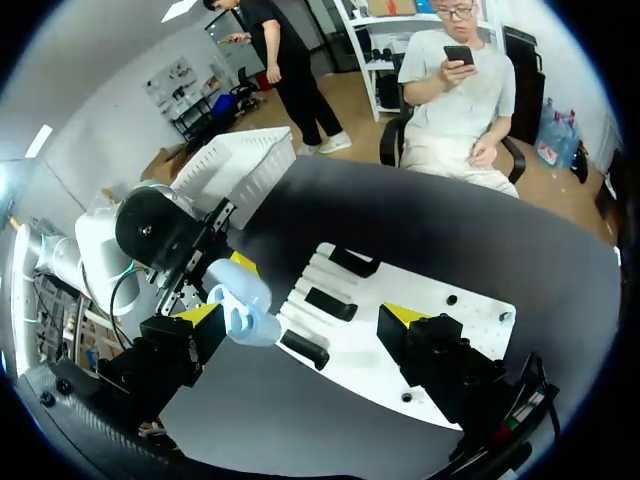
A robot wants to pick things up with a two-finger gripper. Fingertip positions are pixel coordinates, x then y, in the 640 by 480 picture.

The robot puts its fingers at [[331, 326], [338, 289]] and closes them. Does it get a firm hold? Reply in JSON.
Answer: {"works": true}

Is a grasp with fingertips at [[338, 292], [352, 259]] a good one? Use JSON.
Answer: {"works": false, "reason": "misses"}

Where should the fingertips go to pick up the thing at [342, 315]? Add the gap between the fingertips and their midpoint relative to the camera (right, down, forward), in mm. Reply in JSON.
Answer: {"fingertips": [[326, 323], [343, 293]], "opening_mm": 42, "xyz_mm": [32, 91, 244]}

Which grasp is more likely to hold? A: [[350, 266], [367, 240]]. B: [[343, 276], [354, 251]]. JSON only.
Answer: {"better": "B", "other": "finger_hits_object"}

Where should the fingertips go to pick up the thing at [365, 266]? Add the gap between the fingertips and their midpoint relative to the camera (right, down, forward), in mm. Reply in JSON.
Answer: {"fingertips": [[348, 281], [363, 253]], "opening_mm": 42, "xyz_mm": [61, 43, 264]}

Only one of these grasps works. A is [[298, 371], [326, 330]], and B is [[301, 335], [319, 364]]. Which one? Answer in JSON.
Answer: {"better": "A", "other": "too_narrow"}

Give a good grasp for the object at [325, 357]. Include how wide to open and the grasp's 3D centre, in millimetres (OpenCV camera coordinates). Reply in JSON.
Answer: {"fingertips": [[301, 364], [319, 335]], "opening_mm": 43, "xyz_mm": [2, 139, 225]}

